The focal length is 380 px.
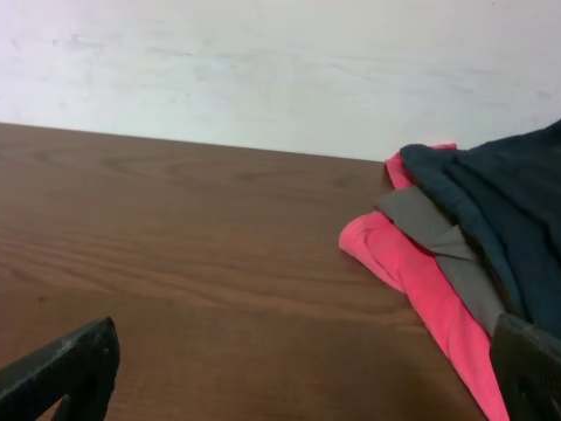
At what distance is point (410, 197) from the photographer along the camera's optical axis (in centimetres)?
41.9

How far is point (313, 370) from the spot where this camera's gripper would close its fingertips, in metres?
0.18

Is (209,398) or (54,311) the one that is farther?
(54,311)

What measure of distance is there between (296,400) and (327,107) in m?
0.44

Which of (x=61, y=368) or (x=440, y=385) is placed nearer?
(x=61, y=368)

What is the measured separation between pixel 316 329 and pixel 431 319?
0.09 meters

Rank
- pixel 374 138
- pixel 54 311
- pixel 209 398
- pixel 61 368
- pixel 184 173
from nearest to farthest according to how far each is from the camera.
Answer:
pixel 61 368 < pixel 209 398 < pixel 54 311 < pixel 184 173 < pixel 374 138

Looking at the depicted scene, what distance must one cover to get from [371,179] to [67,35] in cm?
49.3

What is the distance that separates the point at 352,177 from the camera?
0.49m

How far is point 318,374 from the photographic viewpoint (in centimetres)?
25.6

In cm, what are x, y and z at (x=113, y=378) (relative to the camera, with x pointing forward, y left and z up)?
(9.8, 4.2, -4.3)

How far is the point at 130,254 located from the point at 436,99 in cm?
45.5

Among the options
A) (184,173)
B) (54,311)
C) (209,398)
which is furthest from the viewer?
(184,173)

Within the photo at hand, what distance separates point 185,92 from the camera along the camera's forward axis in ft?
1.97

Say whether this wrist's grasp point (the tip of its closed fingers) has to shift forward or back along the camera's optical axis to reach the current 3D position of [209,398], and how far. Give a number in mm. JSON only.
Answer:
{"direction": "forward", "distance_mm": 147}

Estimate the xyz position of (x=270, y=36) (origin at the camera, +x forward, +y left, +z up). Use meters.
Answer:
(0.537, 0.013, 0.246)

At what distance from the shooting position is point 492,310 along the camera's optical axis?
0.897 ft

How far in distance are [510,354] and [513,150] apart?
440mm

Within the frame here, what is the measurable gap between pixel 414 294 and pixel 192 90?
454 mm

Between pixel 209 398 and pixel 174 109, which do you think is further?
pixel 174 109

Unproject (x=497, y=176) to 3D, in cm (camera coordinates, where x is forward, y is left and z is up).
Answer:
(36.7, -21.8, 3.5)

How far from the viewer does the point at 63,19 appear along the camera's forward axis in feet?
1.84

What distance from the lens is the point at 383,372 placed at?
10.16 inches

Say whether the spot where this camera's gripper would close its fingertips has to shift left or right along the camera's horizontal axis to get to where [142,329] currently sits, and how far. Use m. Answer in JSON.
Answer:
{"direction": "left", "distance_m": 0.107}

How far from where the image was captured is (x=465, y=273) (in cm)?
31.1

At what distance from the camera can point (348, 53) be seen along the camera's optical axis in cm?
52.8

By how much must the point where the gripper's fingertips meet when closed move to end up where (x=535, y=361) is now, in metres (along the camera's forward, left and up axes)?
(-0.022, -0.046, 0.004)
